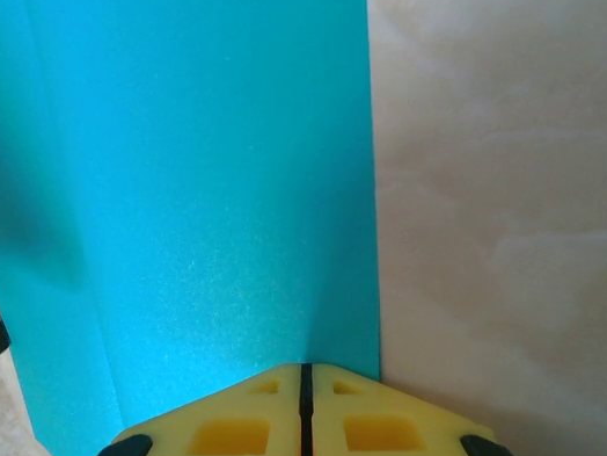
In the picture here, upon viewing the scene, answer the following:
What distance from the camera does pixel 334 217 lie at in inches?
3.10

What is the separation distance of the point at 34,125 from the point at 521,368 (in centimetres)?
14.2

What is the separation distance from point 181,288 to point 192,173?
0.102 ft

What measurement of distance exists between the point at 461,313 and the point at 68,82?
10.9 centimetres

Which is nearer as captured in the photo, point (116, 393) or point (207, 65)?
point (207, 65)

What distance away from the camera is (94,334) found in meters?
0.151

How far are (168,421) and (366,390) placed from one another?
1.26 inches

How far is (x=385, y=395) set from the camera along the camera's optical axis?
0.249 feet

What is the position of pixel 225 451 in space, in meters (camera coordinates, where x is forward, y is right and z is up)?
(0.073, -0.012, -0.035)

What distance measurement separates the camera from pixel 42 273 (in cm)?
16.3

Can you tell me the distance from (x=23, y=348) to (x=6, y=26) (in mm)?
138

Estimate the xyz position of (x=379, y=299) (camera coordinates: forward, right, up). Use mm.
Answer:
(79, 13, -12)

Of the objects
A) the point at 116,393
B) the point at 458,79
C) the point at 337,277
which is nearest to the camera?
the point at 458,79

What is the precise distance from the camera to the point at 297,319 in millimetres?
91

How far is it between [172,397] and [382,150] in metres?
0.099

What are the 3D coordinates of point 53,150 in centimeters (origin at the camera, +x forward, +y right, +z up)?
(13.2, -7.3, 2.3)

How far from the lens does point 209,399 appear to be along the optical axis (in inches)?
2.98

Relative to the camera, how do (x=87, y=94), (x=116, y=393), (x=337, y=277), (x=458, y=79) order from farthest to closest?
(x=116, y=393), (x=87, y=94), (x=337, y=277), (x=458, y=79)

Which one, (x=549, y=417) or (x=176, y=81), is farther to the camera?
(x=176, y=81)

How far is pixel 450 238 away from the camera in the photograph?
6.8 cm

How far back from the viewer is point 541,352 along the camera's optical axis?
0.065 metres

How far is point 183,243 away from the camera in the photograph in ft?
0.349
